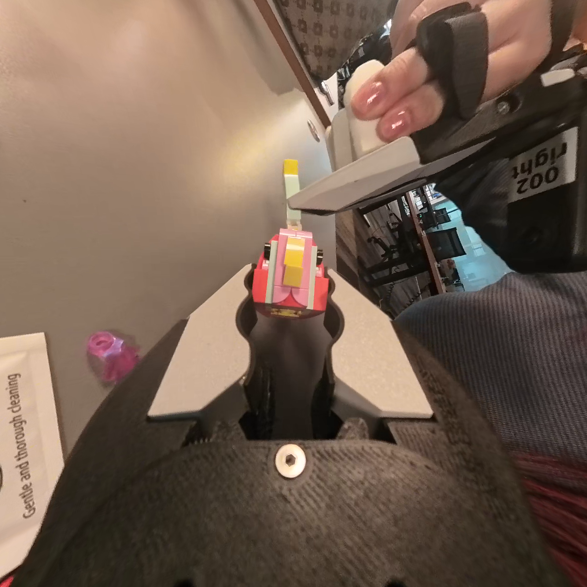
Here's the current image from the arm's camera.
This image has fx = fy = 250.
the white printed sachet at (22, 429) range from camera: 7 cm
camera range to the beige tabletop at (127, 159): 12 cm
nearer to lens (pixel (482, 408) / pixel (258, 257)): pixel (258, 257)
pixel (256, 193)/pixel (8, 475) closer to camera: pixel (8, 475)
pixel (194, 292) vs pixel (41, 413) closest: pixel (41, 413)
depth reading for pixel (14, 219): 8 cm
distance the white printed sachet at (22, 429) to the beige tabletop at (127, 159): 11 cm
